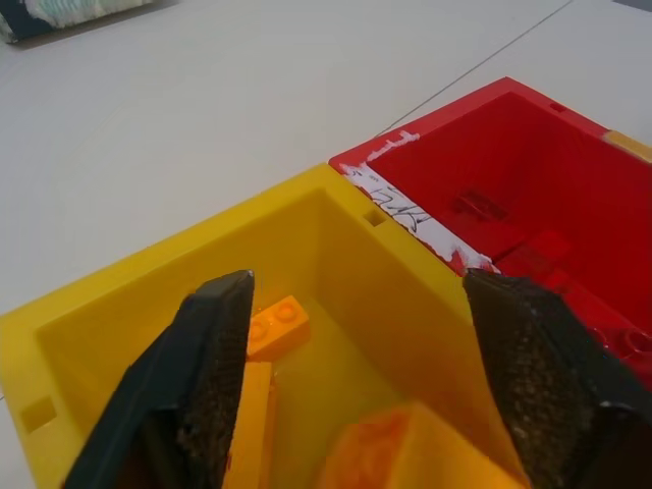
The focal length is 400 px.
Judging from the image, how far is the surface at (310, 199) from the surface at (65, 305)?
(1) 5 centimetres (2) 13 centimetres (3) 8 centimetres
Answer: 3
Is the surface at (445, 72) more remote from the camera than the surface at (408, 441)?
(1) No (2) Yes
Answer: 2
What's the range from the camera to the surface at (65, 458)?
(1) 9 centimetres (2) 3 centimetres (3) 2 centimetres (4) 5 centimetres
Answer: 1
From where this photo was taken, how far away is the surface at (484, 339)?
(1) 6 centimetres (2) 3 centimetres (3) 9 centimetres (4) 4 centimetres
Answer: 3
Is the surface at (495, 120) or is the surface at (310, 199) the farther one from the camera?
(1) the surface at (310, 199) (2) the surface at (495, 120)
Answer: 2
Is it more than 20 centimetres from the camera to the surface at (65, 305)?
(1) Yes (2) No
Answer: 2
